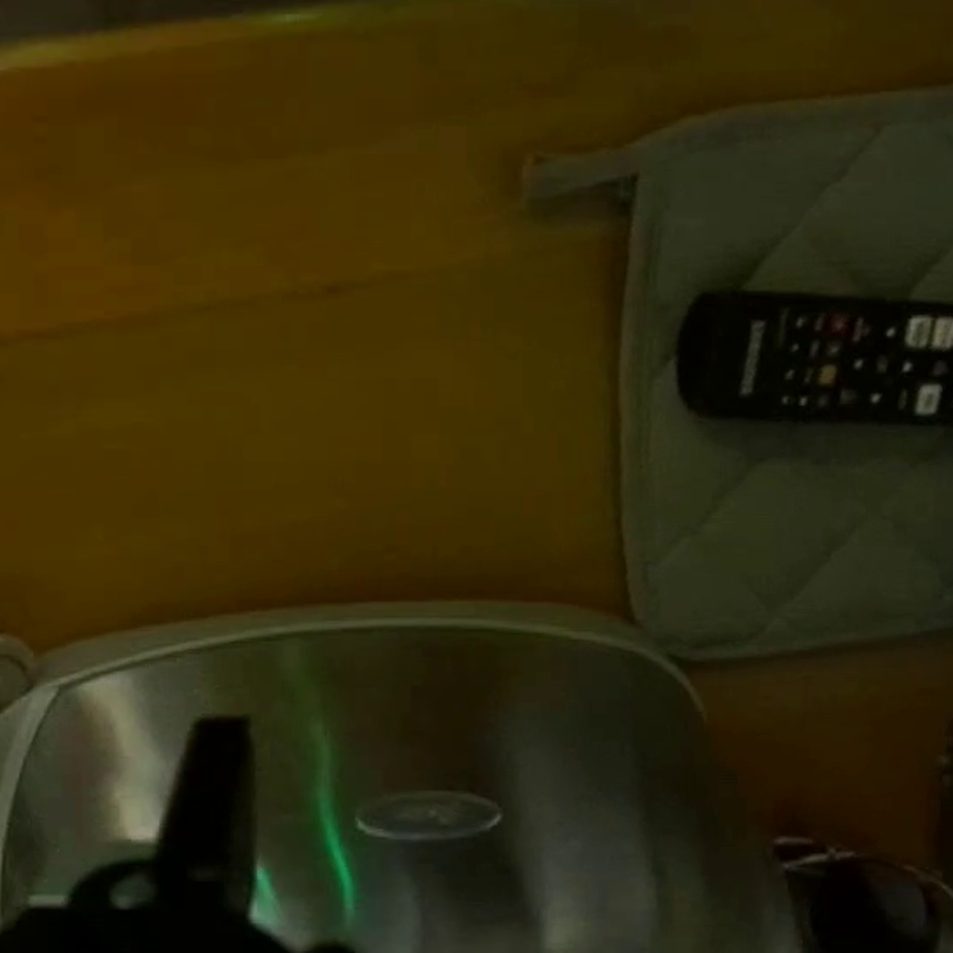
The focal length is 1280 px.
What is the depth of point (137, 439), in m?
0.437
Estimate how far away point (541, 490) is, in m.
0.475
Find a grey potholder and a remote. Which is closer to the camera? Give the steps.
Grey potholder: at (808, 563), depth ~ 50.6 cm
Remote: at (911, 362), depth ~ 45.5 cm
Compare the depths: 45.5 < 50.6
Closer to the camera: remote
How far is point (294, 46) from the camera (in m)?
0.399
